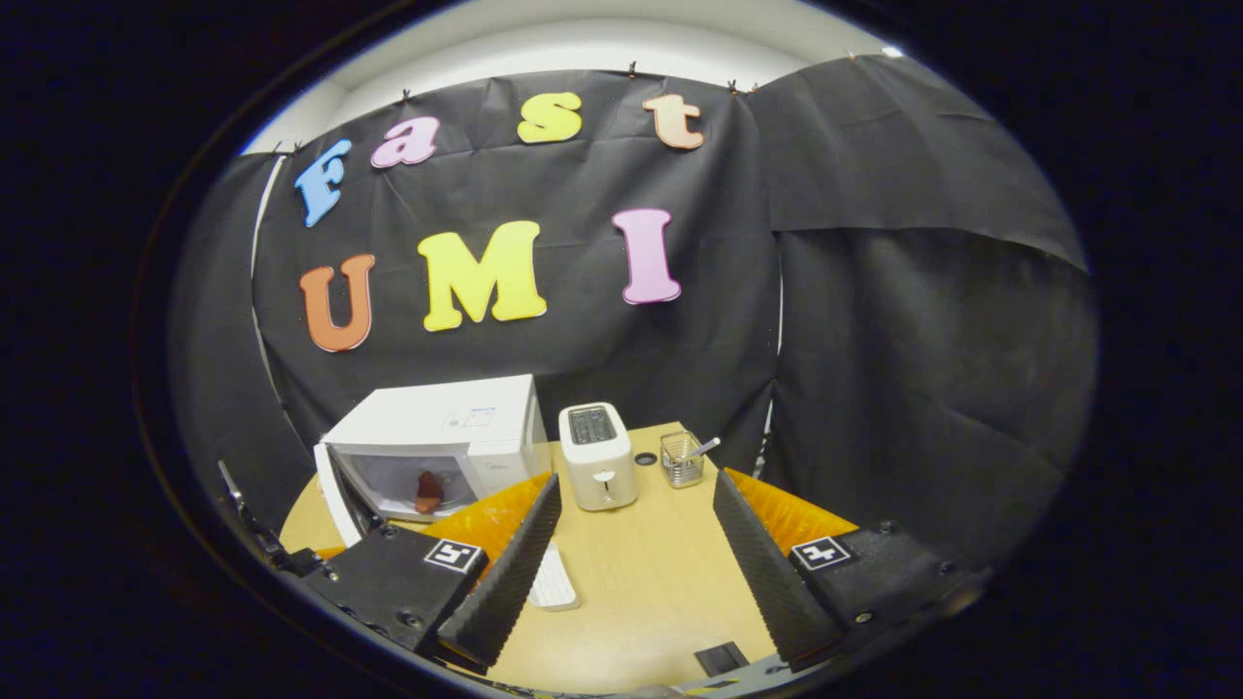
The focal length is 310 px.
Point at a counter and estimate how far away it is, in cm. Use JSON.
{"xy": [641, 573], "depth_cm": 39.1}
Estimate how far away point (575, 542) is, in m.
0.47
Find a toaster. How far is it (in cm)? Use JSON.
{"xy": [597, 456], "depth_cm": 50.4}
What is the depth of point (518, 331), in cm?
82.3
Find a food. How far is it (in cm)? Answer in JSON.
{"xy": [427, 491], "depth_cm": 49.3}
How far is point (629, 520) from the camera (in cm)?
52.1
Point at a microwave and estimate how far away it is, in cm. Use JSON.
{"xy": [439, 449], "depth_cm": 39.1}
